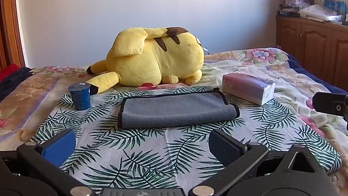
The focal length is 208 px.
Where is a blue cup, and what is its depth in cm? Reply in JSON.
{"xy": [80, 96], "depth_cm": 56.7}
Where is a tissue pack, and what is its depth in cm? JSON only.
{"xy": [249, 88], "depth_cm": 54.8}
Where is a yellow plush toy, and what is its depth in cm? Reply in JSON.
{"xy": [156, 59], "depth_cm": 77.5}
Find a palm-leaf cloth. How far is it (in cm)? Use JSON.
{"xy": [136, 155], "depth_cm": 38.2}
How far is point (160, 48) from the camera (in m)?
0.78
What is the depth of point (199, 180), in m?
0.30
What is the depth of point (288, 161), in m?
0.07
